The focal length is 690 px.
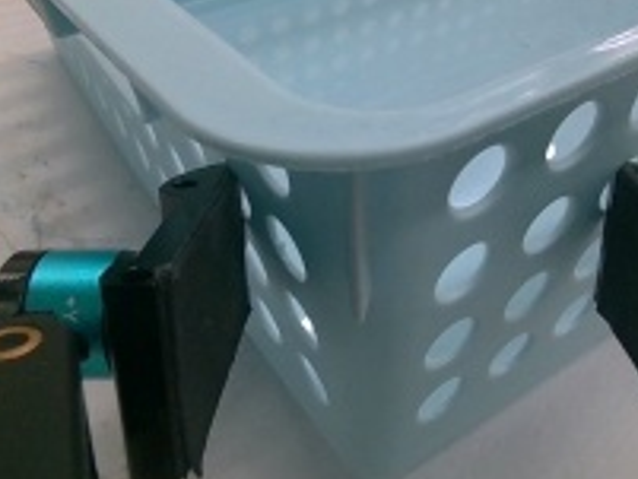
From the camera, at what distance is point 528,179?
88 millimetres

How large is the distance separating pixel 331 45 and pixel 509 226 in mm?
175

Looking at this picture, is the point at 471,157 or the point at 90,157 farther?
the point at 90,157

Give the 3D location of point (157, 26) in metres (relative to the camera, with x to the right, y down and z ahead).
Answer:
(-0.021, -0.027, 0.089)

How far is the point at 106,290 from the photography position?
0.244 feet

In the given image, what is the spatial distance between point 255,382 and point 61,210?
0.251 ft

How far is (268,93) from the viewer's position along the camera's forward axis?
0.252ft

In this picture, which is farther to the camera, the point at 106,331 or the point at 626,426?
the point at 626,426

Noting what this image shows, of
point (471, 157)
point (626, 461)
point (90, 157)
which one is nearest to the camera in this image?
point (471, 157)

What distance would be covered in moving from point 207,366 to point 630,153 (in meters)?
0.067

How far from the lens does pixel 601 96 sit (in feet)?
0.287

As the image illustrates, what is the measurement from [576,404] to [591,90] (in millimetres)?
101

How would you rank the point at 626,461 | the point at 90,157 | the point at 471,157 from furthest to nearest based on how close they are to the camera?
the point at 90,157, the point at 626,461, the point at 471,157

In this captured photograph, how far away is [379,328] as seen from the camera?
91mm

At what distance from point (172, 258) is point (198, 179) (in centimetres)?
2.2

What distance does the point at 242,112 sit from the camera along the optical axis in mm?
74

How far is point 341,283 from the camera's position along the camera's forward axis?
0.087 meters

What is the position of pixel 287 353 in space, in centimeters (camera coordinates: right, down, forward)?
(-0.5, 2.0, 12.4)

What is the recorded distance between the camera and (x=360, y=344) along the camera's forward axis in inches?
3.64

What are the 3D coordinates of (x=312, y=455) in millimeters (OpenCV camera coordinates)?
(-1, 45, 148)

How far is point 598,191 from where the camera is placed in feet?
0.328

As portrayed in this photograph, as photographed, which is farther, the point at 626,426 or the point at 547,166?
the point at 626,426
